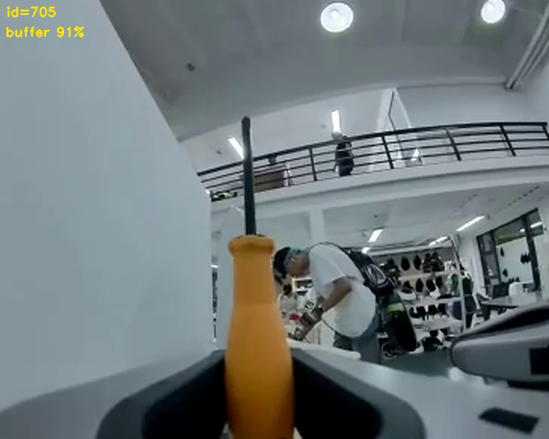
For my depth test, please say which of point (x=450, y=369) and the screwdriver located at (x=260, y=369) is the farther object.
point (x=450, y=369)
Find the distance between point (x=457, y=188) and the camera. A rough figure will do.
3.5 metres
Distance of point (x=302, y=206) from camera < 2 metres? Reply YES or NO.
NO
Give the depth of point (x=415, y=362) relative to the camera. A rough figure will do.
2.5 metres
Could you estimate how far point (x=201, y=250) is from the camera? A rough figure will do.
2.0 metres
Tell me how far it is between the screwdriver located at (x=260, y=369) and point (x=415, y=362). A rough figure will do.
3.6 metres
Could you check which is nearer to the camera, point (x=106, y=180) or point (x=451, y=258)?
point (x=106, y=180)
